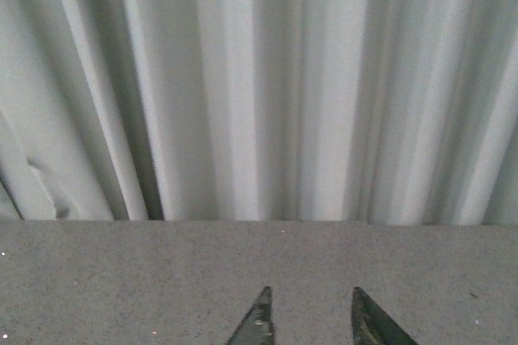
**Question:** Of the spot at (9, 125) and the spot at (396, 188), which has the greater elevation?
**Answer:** It's the spot at (9, 125).

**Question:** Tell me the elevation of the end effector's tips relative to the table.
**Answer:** I'd estimate 28.9 centimetres.

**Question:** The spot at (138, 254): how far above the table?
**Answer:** Its height is 0.0 centimetres.

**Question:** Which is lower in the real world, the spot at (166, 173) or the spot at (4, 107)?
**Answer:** It's the spot at (166, 173).

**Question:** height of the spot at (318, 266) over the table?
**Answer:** Its height is 0.0 centimetres.

